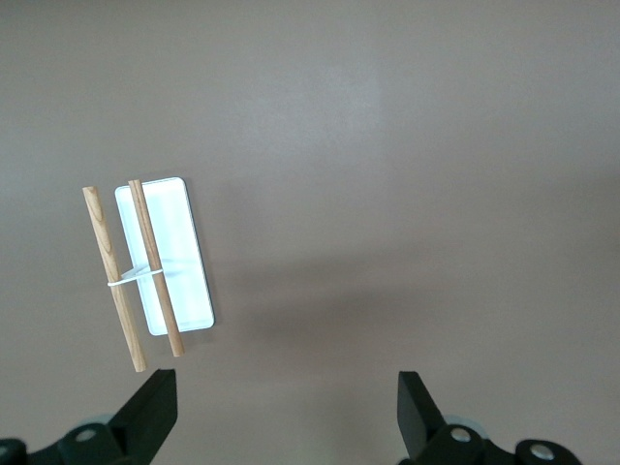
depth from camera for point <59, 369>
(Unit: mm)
From where the picture was taken, point <59, 369> is about 618 millimeters away.
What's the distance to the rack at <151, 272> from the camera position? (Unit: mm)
The range from the camera to the rack at <151, 272> is 484 millimeters.
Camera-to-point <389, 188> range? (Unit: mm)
The photo places point <389, 188> at a depth of 560 millimeters.
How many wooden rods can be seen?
Two
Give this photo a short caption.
White panel with wooden rods on a plain surface
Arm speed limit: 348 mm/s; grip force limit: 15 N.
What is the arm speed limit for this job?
348 mm/s
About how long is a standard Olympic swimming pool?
50 metres
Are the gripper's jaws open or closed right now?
The gripper is open.
